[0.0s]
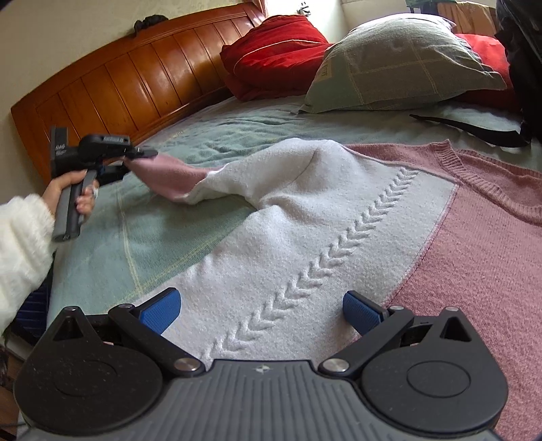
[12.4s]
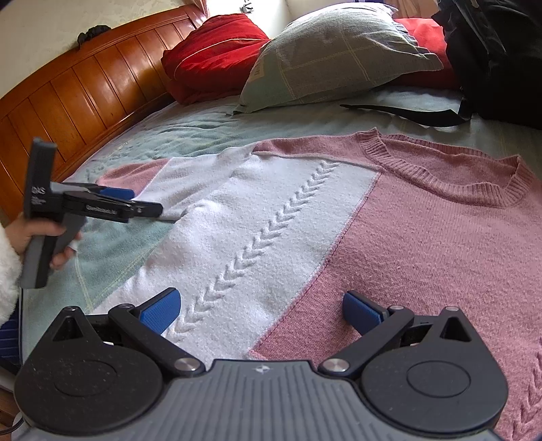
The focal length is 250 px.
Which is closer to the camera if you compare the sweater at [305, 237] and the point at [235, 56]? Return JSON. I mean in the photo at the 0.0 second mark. {"estimate": "sweater at [305, 237]"}
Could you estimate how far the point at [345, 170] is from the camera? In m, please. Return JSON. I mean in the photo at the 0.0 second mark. {"estimate_m": 0.251}
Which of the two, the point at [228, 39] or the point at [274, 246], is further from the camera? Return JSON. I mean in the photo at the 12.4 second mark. {"estimate": "point at [228, 39]"}
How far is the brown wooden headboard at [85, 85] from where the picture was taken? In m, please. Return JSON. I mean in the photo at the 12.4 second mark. {"estimate_m": 0.788}
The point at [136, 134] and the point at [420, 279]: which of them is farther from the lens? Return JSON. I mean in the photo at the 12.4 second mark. {"estimate": "point at [136, 134]"}
